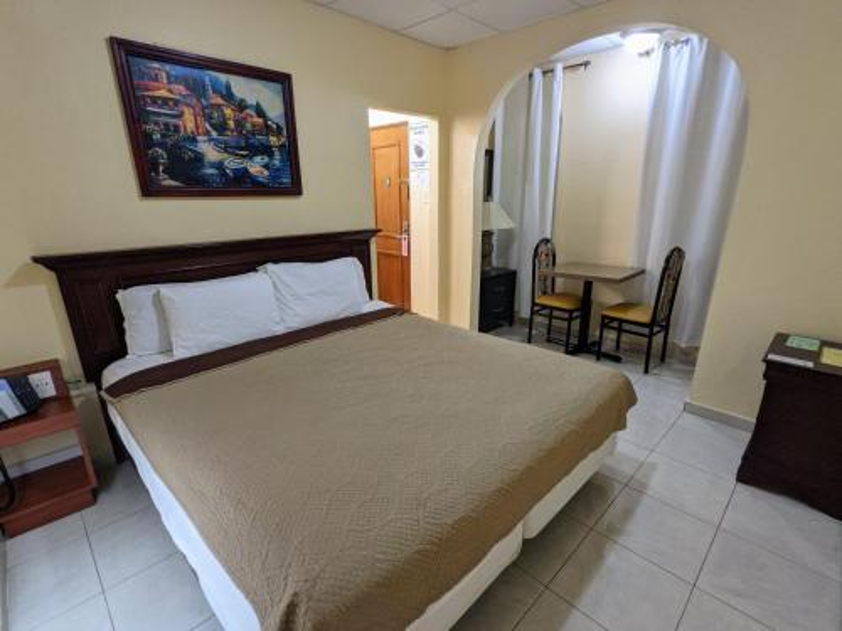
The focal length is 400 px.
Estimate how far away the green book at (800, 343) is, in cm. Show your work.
Opposite edges: (785, 340), (820, 346)
Physical span ≈ 17.6 cm
Span in pixels = √((820 − 785)² + (346 − 340)²) = 36 px
Distance = focal length × physical span / span in pixels = 400 × 17.6 / 36 = 195.6 cm
